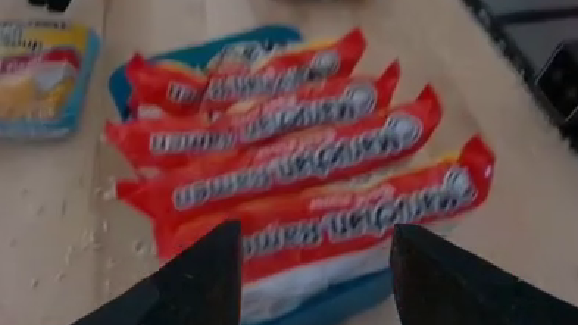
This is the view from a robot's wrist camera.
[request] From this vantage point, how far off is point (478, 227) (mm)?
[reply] 315
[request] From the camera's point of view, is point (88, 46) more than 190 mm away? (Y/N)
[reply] Y
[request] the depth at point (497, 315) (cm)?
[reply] 6.5
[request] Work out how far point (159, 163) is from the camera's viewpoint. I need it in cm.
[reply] 21.0
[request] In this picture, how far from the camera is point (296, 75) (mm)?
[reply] 257
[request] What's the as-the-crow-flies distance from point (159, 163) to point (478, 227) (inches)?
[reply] 8.4
